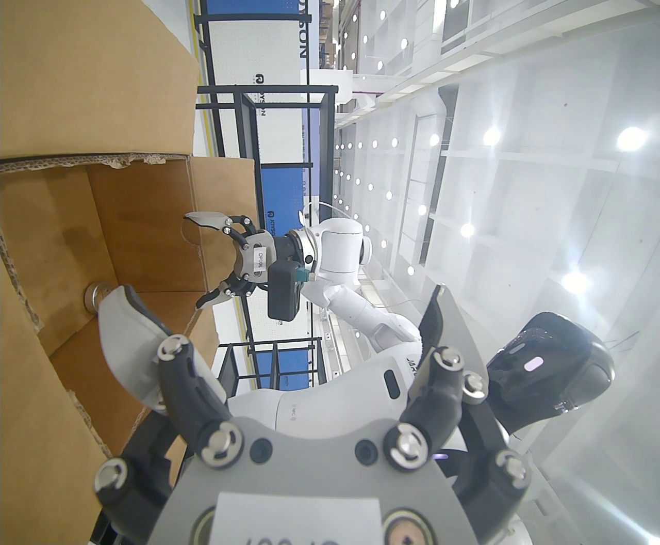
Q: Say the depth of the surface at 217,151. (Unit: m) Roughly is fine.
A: Roughly 2.89 meters.
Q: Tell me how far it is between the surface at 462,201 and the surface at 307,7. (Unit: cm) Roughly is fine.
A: Close to 369 centimeters.
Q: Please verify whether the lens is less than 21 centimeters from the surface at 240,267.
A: no
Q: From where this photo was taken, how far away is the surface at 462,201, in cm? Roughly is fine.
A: The depth is 437 centimeters.
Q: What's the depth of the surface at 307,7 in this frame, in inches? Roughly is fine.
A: It's 90 inches away.
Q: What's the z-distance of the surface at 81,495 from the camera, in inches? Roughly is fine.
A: I'd say 6 inches.
